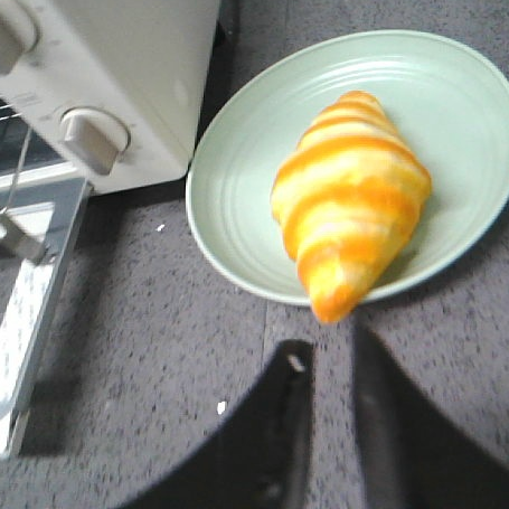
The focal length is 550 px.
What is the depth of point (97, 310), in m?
0.339
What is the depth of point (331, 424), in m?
0.260
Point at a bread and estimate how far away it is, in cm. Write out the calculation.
Location: (350, 190)
Edges: (285, 160), (399, 250)
Size in pixels = sqrt((399 - 285)**2 + (250 - 160)**2) = 145 px
True size ~ 7.3 cm
Depth = focal length * true size / size in pixels = 550 * 7.3 / 145 = 27.7 cm
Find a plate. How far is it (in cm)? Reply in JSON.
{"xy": [452, 105], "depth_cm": 33.2}
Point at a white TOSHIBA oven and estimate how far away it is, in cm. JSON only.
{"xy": [87, 67], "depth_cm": 26.8}
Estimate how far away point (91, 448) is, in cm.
29.0
